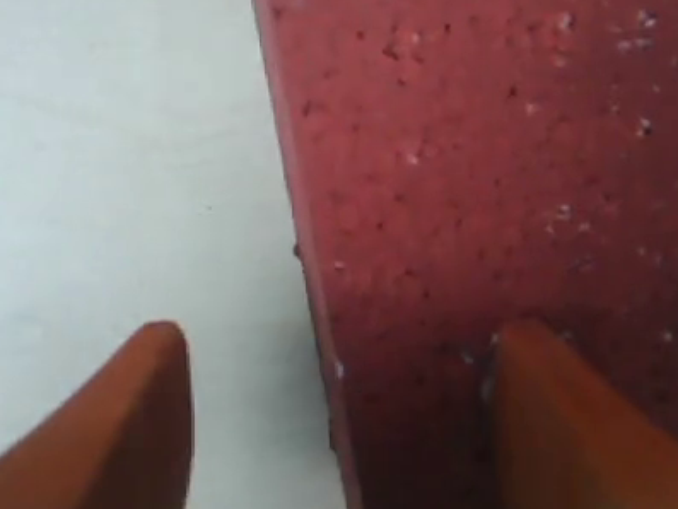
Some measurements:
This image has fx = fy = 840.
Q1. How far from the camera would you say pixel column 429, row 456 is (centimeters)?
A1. 12.0

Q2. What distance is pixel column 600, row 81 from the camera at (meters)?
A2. 0.122

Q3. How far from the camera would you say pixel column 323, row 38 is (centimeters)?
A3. 12.0

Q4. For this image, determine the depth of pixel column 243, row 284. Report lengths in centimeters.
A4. 16.6

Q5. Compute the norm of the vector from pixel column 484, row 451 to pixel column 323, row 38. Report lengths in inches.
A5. 2.5

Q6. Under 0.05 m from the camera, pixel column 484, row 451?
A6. no

